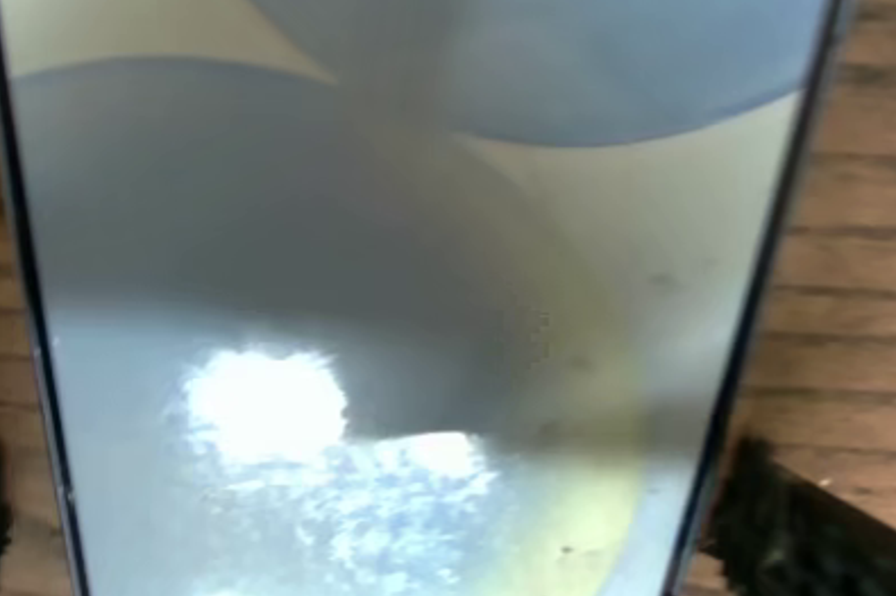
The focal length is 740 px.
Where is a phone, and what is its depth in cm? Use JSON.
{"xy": [407, 98], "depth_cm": 7.5}
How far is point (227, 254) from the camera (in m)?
0.082
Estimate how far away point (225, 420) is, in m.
0.091
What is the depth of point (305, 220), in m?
0.080
